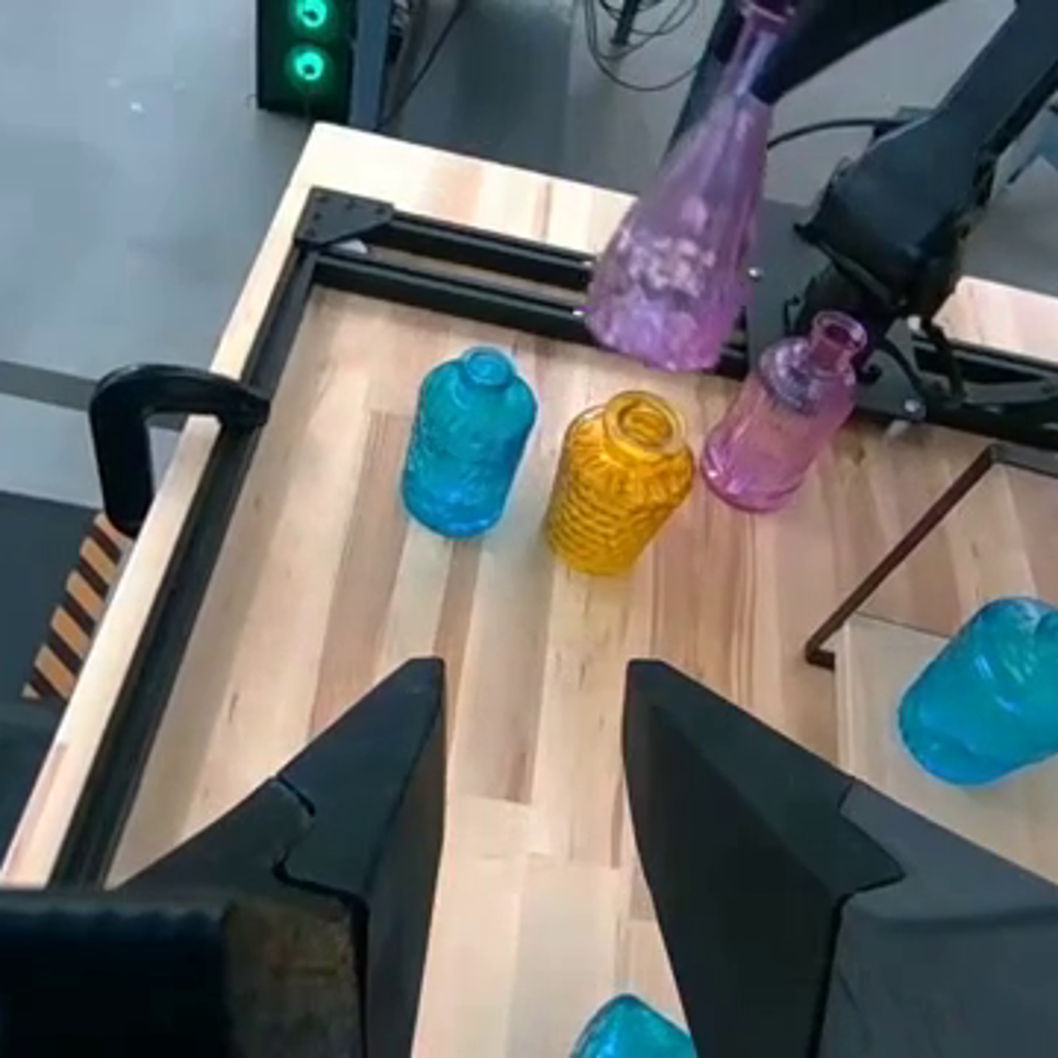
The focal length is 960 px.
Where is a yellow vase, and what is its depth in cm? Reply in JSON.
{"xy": [627, 468], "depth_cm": 48.8}
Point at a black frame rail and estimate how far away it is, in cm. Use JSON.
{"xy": [418, 263], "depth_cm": 68.2}
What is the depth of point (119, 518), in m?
0.61
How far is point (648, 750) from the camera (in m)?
0.09
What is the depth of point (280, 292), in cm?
62.6
